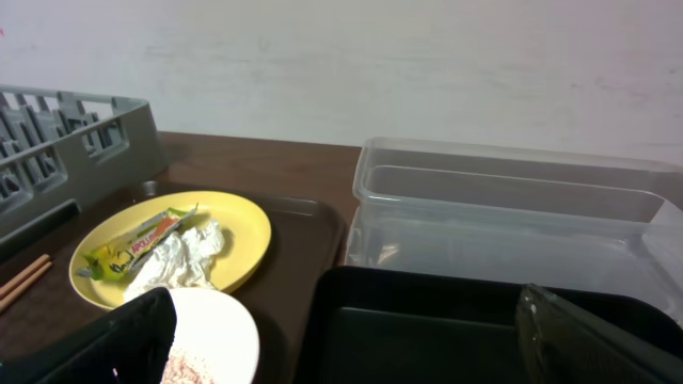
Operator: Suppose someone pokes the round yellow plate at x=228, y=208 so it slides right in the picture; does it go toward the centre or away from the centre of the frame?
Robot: toward the centre
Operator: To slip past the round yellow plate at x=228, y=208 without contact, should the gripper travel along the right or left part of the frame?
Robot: right
